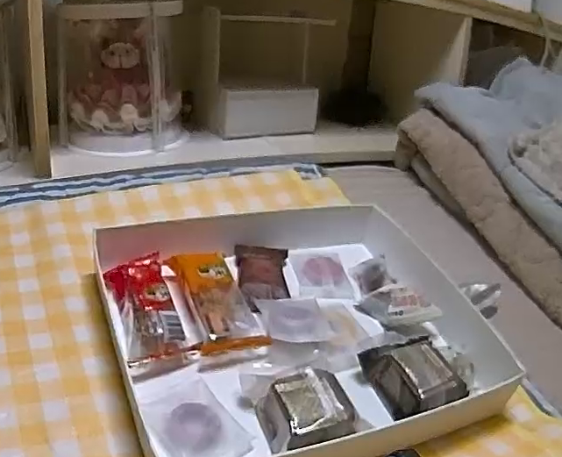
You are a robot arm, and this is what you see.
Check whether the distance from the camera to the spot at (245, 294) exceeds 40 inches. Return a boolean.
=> false
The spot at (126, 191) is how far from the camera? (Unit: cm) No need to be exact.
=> 62 centimetres
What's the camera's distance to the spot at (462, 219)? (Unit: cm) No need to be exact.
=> 79 centimetres
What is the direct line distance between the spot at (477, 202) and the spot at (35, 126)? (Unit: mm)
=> 574 millimetres
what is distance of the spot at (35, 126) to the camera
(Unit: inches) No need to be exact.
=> 24 inches
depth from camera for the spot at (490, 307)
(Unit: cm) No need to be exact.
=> 60 centimetres
